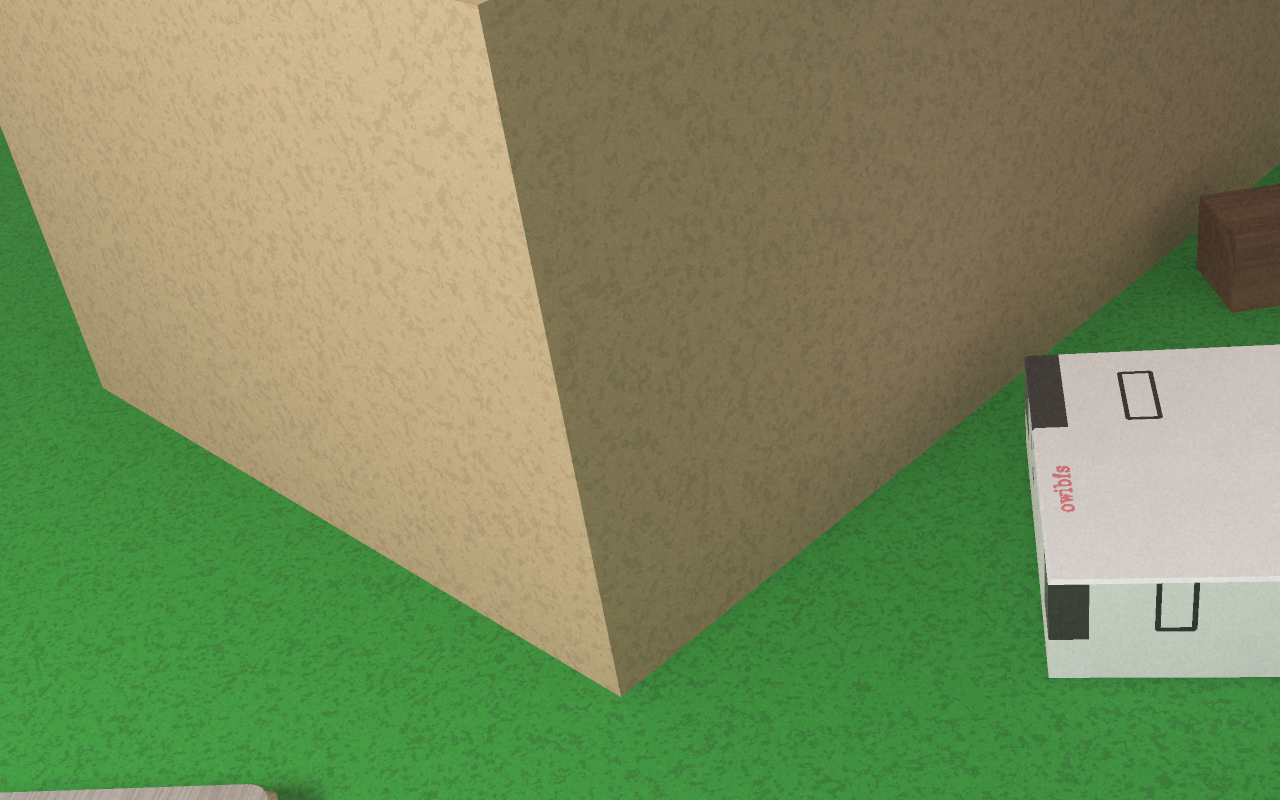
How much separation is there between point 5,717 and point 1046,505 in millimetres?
266

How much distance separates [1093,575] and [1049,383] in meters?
0.078

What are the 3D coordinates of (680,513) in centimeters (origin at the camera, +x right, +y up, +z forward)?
(1.0, -2.7, 36.4)

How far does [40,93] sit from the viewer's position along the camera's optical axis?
45.0cm

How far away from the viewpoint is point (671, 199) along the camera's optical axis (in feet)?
1.084

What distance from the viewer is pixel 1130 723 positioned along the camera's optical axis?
1.110ft

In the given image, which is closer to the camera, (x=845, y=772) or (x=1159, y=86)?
(x=845, y=772)

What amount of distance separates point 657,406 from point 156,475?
20.9cm

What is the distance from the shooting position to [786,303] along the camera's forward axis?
0.370 metres

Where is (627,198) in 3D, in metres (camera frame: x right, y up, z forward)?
(-0.003, 0.042, 0.321)

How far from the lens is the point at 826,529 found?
1.348 feet

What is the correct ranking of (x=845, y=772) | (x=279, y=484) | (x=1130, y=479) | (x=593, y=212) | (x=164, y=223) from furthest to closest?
1. (x=279, y=484)
2. (x=164, y=223)
3. (x=1130, y=479)
4. (x=845, y=772)
5. (x=593, y=212)

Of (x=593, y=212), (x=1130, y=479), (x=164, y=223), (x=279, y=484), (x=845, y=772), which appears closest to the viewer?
(x=593, y=212)

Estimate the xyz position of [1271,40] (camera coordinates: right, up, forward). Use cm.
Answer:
(21.1, 12.0, 51.6)

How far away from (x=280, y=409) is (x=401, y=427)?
65mm

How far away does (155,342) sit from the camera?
0.480 meters

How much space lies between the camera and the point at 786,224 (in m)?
0.361

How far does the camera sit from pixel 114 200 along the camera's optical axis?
0.448m

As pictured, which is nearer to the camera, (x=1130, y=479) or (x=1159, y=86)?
(x=1130, y=479)

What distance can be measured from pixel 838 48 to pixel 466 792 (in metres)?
0.190

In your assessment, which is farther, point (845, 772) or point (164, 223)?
point (164, 223)

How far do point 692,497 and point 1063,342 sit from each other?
0.163m

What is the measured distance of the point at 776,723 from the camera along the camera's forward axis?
1.161 ft
